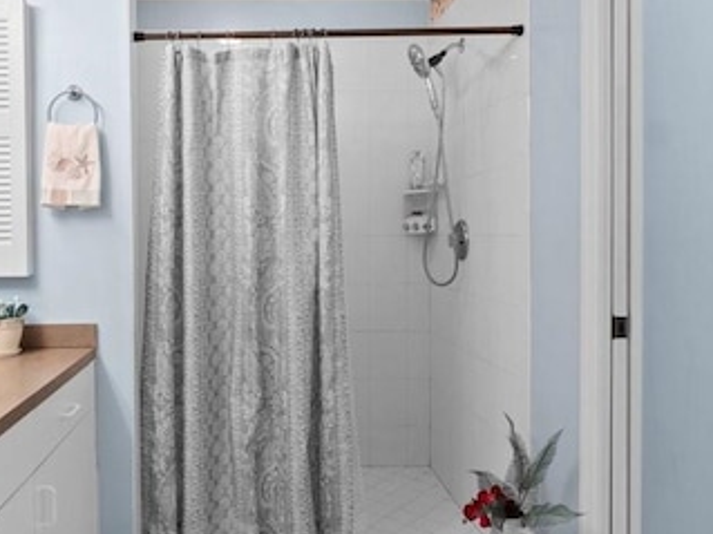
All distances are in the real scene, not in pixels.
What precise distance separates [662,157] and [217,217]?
1.40m

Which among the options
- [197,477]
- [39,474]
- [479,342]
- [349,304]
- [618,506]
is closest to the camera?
[39,474]

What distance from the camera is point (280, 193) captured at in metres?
2.22

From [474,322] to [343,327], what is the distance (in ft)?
2.52

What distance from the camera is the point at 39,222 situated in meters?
1.97

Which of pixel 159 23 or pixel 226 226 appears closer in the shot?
pixel 226 226

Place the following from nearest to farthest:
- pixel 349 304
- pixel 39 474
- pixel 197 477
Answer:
pixel 39 474 → pixel 197 477 → pixel 349 304

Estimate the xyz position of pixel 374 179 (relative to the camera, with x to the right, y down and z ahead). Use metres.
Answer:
(0.07, -0.46, 3.34)

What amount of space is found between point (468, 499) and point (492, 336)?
78 centimetres

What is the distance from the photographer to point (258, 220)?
224cm

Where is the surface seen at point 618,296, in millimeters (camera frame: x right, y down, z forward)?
(692, 76, 1855)

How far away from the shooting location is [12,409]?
1260 mm

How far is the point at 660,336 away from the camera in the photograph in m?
1.94

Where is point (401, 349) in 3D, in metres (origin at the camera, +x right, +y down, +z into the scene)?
(0.21, 0.44, 3.43)

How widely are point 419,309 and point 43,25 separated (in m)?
2.27

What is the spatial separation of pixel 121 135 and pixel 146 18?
1.46m

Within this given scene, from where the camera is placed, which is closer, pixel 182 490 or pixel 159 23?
pixel 182 490

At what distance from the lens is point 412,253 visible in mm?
3403

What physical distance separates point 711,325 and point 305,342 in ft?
3.97

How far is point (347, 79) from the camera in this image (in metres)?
3.30

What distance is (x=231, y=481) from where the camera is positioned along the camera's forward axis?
2.29m

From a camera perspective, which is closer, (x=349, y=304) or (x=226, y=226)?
(x=226, y=226)

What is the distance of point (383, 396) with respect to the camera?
3.43 m
